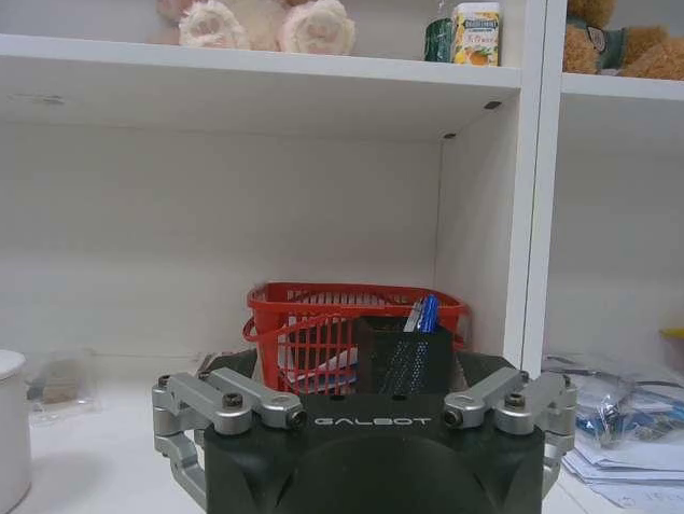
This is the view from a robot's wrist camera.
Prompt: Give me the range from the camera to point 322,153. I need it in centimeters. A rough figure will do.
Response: 56

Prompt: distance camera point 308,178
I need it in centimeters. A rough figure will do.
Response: 57

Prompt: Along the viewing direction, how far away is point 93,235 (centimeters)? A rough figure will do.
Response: 55

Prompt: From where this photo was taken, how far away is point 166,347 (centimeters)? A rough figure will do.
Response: 58

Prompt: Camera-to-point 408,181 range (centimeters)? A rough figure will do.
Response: 58

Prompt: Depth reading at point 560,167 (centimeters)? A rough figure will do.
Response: 59

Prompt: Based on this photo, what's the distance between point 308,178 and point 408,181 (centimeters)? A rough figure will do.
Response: 16

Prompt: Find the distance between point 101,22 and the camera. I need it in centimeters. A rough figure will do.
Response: 51

